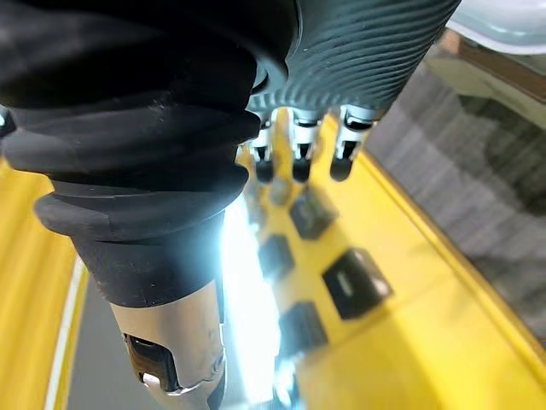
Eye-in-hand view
Operator: depth of the spot at pixel 504,139
(Unit: cm)
Robot: Its depth is about 51.2 centimeters.
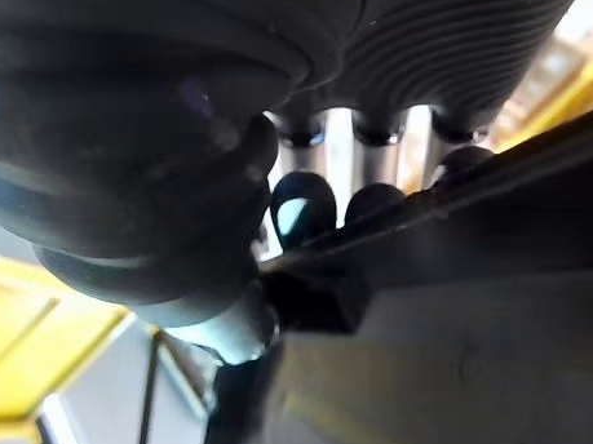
Operator: depth of the spot at pixel 132,239
(Unit: cm)
Robot: Its depth is about 6.0 centimeters.
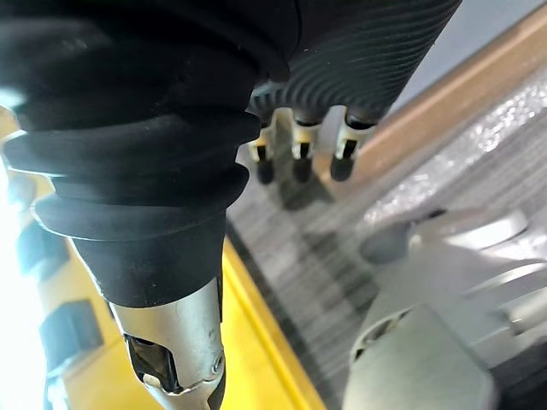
Operator: depth of the spot at pixel 175,316
(Unit: cm)
Robot: Its depth is about 7.9 centimeters.
